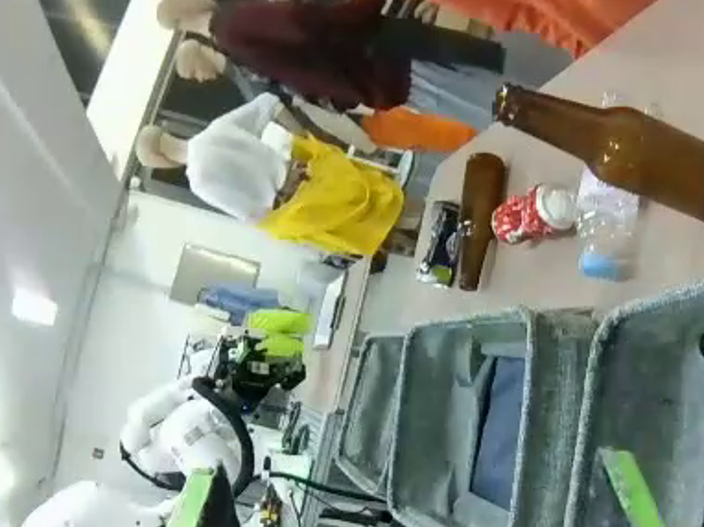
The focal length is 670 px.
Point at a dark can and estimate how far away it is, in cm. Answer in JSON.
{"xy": [439, 264], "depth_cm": 100.3}
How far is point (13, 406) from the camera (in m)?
3.773
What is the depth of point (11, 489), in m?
3.855
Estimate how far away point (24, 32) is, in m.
2.937
